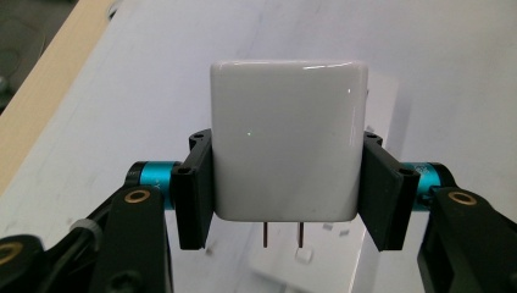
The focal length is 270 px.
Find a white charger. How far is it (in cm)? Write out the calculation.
Location: (288, 104)
Endpoints: (288, 61), (288, 221)
Apparent span = 221 - 61 = 160 px
True span ≈ 5.2 cm
Distance from the camera = focal length · true span / apparent span = 270 · 5.2 / 160 = 8.8 cm
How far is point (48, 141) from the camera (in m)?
0.31
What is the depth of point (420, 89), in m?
0.29
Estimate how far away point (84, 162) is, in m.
0.30
